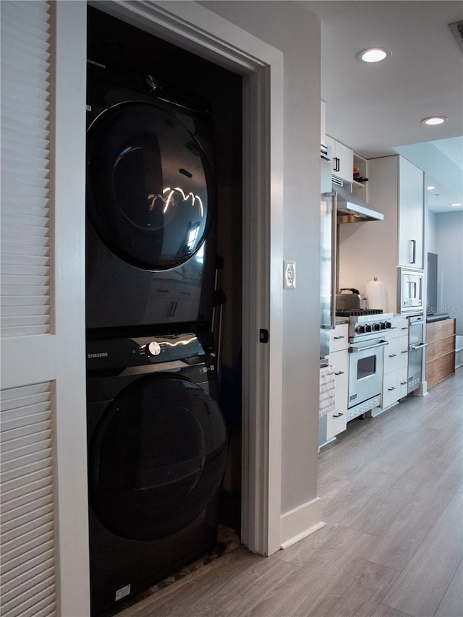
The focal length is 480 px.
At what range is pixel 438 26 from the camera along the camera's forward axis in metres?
2.27

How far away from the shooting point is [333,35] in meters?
2.34

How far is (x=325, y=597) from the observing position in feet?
5.55

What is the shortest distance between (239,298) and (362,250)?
114 inches

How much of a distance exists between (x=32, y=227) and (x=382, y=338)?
344 centimetres

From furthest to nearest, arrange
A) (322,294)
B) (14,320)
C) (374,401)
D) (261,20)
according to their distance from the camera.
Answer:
1. (374,401)
2. (322,294)
3. (261,20)
4. (14,320)

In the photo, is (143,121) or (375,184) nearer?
(143,121)

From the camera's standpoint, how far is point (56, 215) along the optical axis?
1.20 meters

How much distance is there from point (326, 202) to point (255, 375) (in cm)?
167

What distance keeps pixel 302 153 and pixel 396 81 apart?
4.18ft

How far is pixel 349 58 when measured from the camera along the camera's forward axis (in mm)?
2576

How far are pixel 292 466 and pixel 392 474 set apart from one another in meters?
1.12

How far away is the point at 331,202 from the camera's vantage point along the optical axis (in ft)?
10.6

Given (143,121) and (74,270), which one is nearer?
(74,270)

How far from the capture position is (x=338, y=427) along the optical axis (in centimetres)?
348

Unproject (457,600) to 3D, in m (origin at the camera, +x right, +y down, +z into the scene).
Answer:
(0.80, 1.03, 1.68)

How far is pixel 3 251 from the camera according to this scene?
1116mm

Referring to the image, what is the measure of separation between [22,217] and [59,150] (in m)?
0.20

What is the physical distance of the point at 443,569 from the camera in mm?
1880

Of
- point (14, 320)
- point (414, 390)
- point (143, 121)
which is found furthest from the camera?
point (414, 390)

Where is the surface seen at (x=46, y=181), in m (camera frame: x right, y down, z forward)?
(-0.46, -0.32, 1.19)

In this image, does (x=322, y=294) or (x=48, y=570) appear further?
(x=322, y=294)

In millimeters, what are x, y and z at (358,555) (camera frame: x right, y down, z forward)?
(525, 1023, 1966)
